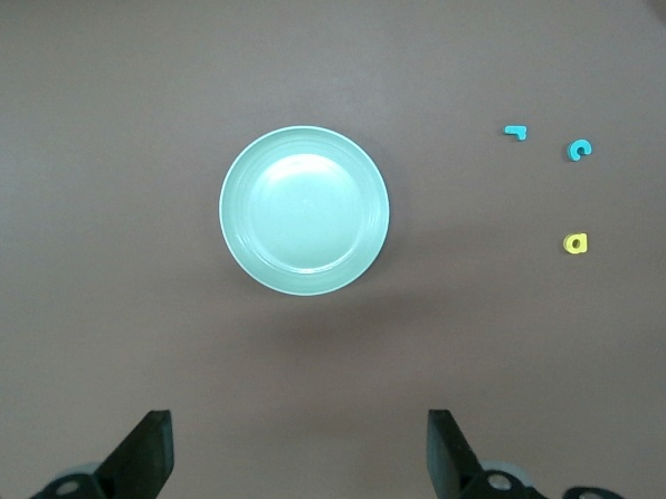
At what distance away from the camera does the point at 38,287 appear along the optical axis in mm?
546

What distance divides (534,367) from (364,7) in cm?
48.9

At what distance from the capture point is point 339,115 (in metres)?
0.508

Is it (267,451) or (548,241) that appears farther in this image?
(267,451)

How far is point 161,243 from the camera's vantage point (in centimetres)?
53.5

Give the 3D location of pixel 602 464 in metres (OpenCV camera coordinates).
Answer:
(0.369, 0.295, 0.586)

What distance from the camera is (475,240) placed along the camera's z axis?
53.4cm

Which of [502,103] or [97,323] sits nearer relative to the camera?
[502,103]

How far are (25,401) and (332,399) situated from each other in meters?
0.416

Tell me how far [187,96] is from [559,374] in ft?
1.910

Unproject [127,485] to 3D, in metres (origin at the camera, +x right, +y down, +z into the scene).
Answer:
(-0.056, 0.064, 0.116)

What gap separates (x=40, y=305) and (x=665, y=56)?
811 mm

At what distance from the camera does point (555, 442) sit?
580 millimetres

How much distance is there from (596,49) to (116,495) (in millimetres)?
599

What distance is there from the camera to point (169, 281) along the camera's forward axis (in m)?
0.544

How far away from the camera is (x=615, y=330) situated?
21.77 inches

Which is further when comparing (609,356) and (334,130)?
(609,356)

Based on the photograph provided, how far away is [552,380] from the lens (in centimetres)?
56.5

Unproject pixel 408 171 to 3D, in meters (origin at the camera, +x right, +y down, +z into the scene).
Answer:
(0.090, -0.093, 0.519)

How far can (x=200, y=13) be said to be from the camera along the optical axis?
49.0 centimetres

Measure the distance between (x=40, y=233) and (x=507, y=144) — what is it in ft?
1.909
